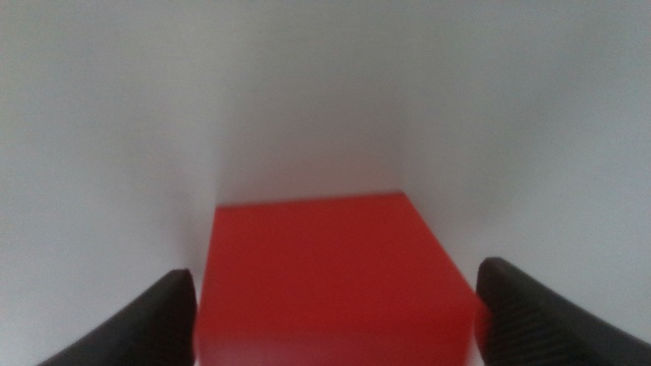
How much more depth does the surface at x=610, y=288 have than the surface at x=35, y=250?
Approximately 0.04 m.
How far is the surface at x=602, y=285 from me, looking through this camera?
Approximately 0.16 m.
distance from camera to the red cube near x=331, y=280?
Approximately 0.10 m.
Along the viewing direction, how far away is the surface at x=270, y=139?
Approximately 0.12 m.
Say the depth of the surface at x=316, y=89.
Approximately 0.12 m.
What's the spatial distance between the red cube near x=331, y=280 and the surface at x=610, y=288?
Approximately 0.12 m.
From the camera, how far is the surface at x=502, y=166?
Approximately 0.14 m.
